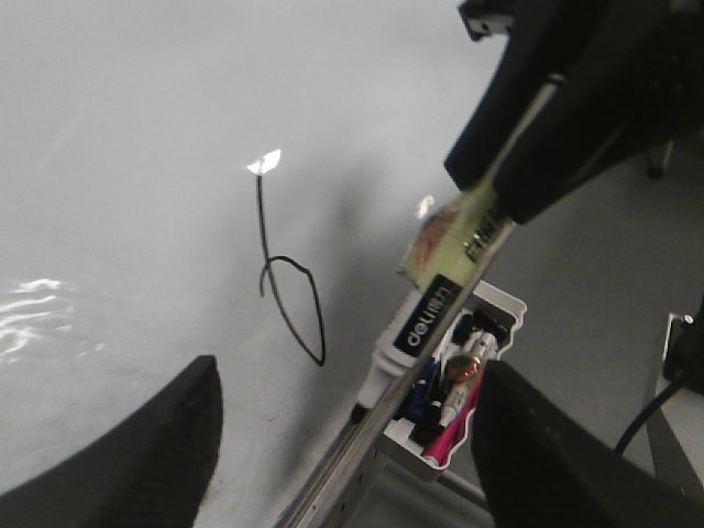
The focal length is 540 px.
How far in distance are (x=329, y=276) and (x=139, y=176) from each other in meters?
0.099

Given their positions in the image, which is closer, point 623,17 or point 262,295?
point 623,17

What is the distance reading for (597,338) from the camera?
1.383m

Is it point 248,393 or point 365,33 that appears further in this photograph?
point 365,33

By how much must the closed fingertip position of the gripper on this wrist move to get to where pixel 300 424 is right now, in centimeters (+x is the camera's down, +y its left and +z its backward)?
(4.5, 2.2, -11.8)

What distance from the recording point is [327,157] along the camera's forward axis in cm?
27.7

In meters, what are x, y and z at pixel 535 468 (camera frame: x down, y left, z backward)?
(0.035, -0.028, -0.085)

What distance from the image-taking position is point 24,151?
0.179 meters

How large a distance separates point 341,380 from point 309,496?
0.053 meters

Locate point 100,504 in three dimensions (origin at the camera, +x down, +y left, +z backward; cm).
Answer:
(3.0, 2.9, -6.3)

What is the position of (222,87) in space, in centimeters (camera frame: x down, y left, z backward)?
(-6.8, 5.7, -24.0)

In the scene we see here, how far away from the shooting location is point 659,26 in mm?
161

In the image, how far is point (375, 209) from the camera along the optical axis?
29.8 cm

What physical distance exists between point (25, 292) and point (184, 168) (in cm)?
7.5

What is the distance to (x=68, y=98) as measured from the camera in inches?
7.58

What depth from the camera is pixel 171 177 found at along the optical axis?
215 mm

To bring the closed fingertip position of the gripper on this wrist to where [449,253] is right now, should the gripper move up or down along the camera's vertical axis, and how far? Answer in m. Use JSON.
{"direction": "up", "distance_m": 0.029}

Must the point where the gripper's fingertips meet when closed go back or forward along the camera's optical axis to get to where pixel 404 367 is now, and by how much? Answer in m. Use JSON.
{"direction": "forward", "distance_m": 0.062}

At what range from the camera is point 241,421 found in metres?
0.214

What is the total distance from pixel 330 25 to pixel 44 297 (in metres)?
0.202

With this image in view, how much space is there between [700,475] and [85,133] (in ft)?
1.410

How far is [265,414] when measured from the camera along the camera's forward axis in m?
0.223

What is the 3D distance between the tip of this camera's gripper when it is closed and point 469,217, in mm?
88

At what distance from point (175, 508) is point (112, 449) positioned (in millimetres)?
16

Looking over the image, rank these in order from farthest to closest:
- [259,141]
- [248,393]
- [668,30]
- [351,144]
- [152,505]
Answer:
[351,144], [259,141], [248,393], [668,30], [152,505]

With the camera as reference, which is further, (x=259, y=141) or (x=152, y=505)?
(x=259, y=141)

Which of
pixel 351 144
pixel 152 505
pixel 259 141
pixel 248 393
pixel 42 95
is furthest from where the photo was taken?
pixel 351 144
